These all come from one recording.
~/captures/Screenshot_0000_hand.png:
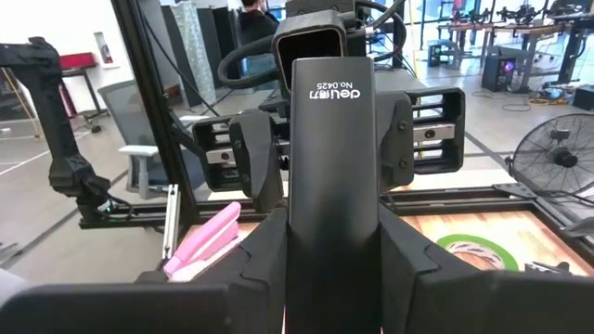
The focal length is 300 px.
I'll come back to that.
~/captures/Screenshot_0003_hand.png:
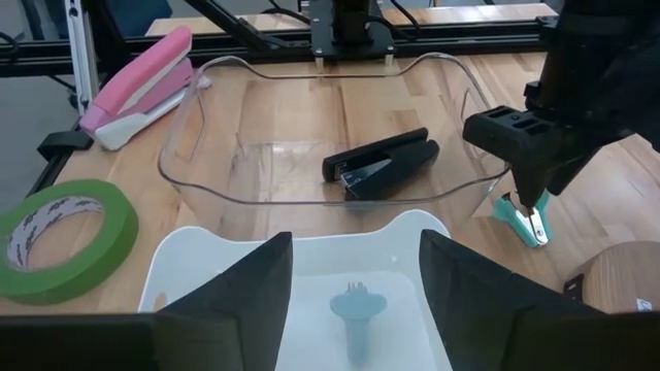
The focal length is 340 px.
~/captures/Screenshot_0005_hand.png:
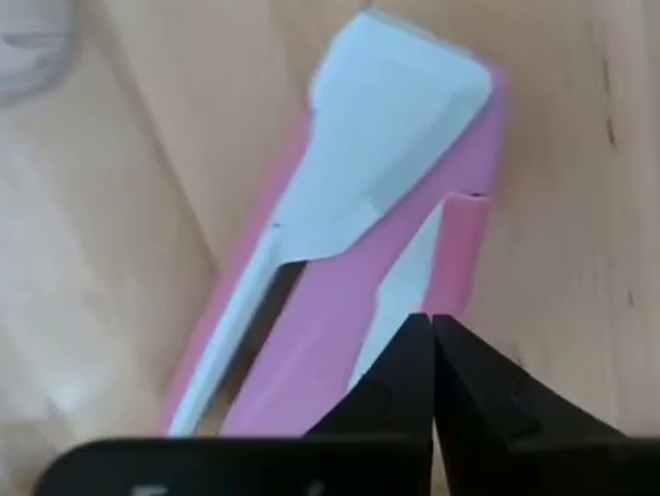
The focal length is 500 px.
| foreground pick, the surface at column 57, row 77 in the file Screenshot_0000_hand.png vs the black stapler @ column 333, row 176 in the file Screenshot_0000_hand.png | the black stapler @ column 333, row 176 in the file Screenshot_0000_hand.png |
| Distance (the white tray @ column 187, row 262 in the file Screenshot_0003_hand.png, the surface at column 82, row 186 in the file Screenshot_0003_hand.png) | 0.18 metres |
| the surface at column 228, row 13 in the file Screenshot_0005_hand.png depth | 0.15 metres |
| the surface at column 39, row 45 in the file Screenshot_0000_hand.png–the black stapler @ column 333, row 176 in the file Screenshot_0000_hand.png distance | 0.77 metres |
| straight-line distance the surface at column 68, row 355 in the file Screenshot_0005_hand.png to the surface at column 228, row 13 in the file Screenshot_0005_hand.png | 0.15 metres |
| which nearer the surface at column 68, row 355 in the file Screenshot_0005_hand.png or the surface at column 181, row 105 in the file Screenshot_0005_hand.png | the surface at column 181, row 105 in the file Screenshot_0005_hand.png |
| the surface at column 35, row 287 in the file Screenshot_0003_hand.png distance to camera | 0.26 metres |
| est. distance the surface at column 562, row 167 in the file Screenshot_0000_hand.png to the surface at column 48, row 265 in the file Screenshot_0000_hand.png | 3.32 metres |
